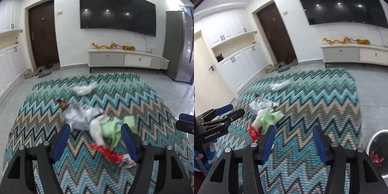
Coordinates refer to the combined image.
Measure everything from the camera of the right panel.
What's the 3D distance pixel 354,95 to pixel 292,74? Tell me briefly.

Straight-line distance, pixel 354,95 to pixel 292,74: 34.2 cm.

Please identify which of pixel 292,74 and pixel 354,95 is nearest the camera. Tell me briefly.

In the depth comparison of pixel 292,74 and pixel 354,95, the closer one is pixel 354,95.

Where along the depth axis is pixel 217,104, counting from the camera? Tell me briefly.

Pixel 217,104 has a depth from the camera of 150.6 cm.

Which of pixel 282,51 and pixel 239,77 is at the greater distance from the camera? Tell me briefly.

Of the two, pixel 282,51 and pixel 239,77, the farther is pixel 282,51.

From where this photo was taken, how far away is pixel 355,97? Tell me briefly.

The depth of pixel 355,97 is 23.8 cm.

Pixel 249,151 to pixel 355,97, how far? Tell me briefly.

The straight-line distance between pixel 249,151 and pixel 355,97 is 30.0 cm.

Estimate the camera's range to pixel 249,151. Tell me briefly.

The distance between the lens and pixel 249,151 is 6.2 cm.

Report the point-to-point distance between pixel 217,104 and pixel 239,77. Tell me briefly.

Measured point to point, pixel 217,104 and pixel 239,77 are 80.1 cm apart.

